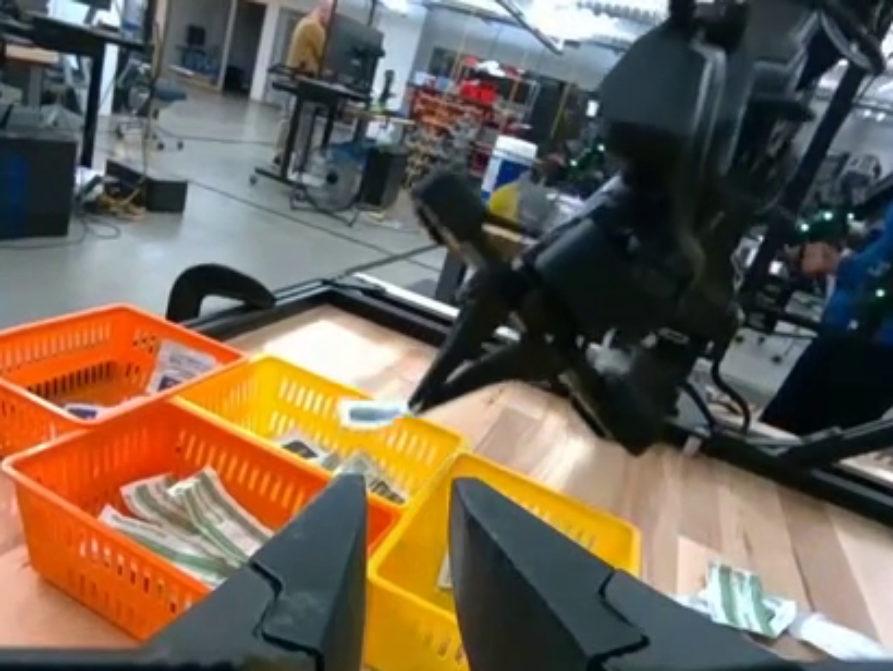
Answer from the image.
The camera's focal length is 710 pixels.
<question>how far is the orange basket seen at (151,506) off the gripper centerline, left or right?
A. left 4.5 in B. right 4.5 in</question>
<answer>A</answer>
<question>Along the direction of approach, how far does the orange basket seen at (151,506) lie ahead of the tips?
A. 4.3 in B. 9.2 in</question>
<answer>B</answer>
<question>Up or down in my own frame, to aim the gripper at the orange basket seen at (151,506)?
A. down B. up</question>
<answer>A</answer>
